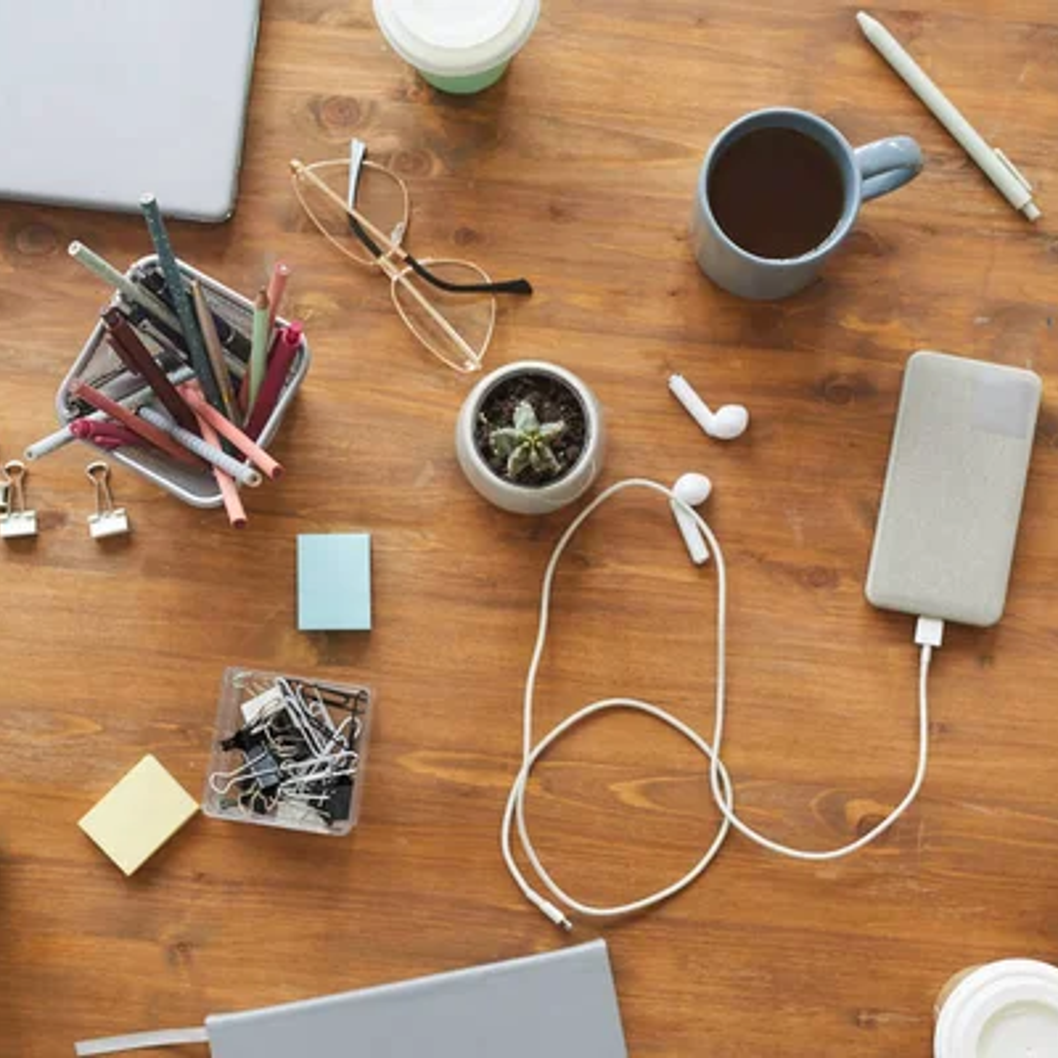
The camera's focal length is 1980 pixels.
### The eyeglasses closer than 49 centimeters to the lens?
no

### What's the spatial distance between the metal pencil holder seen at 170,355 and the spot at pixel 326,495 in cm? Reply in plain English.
Going straight from the metal pencil holder seen at 170,355 to the spot at pixel 326,495 covers 11.5 centimeters.

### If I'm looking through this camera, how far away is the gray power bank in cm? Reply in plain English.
The camera is separated from the gray power bank by 101.2 centimeters.

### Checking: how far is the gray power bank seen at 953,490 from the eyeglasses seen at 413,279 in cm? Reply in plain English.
The gray power bank seen at 953,490 and the eyeglasses seen at 413,279 are 29.9 centimeters apart.

